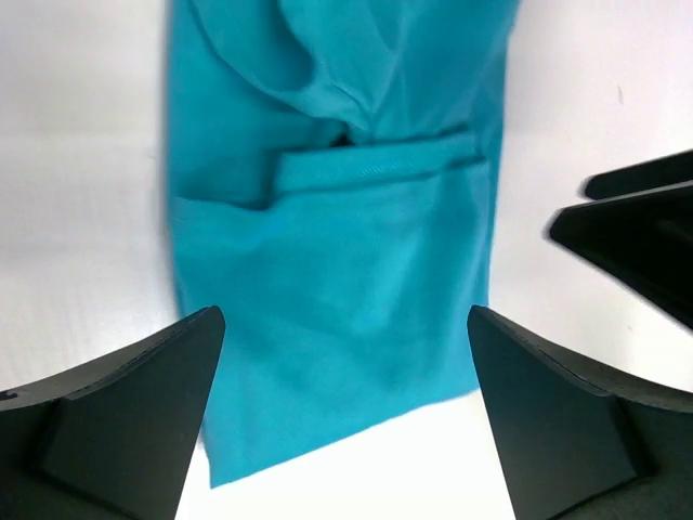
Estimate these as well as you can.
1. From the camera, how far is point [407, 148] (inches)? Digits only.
9.4
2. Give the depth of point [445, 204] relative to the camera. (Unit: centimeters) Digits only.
25.9
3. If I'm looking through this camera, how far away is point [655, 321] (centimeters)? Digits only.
46.3
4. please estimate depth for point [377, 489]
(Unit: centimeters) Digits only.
31.4
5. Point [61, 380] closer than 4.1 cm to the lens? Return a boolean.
False
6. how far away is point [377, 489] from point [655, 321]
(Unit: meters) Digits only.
0.366
